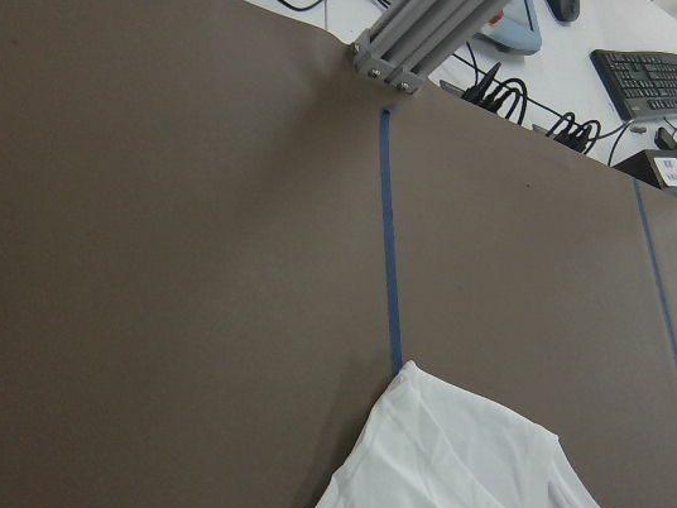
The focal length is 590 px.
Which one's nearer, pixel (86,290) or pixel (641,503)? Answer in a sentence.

Pixel (86,290) is nearer.

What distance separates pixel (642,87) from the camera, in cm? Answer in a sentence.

It's about 108.2 cm away.

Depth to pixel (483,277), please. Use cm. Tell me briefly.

Looks like 51.2 cm.

